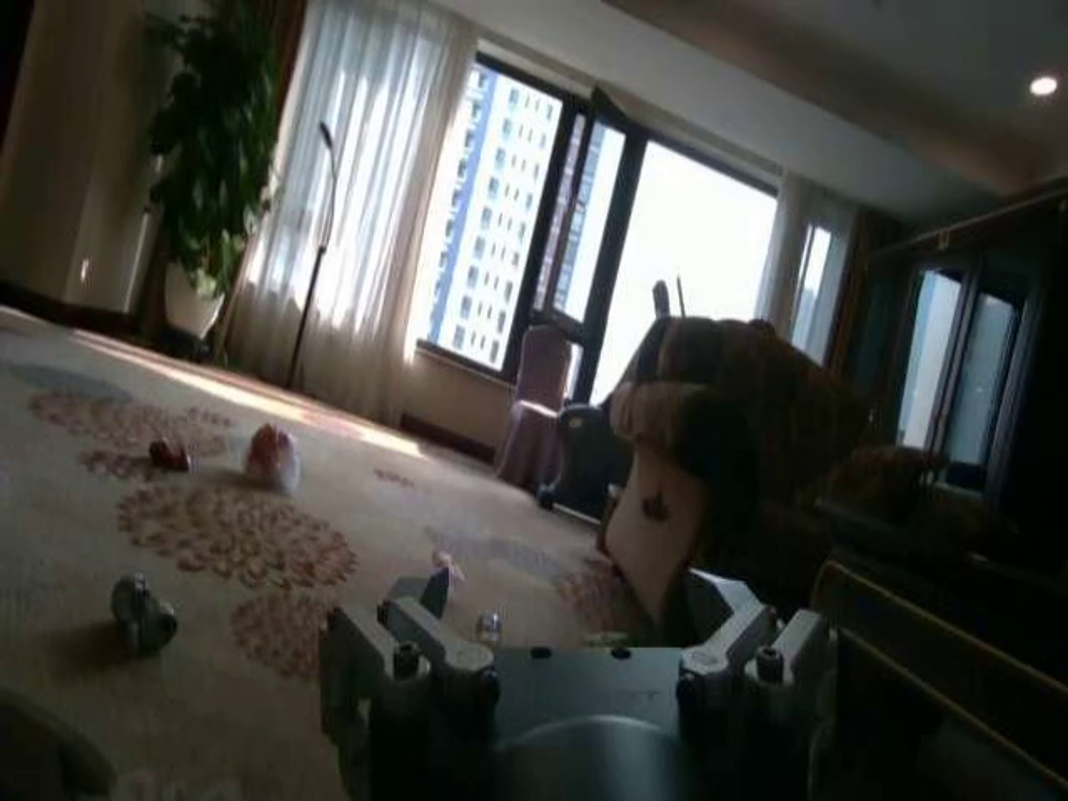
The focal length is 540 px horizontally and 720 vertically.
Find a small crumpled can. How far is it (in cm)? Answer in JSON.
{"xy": [144, 611], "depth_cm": 87.5}
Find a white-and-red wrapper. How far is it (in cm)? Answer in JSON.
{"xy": [269, 454], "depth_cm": 176.6}
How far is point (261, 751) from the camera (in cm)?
76.3
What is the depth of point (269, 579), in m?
1.22
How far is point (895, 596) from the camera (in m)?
1.07
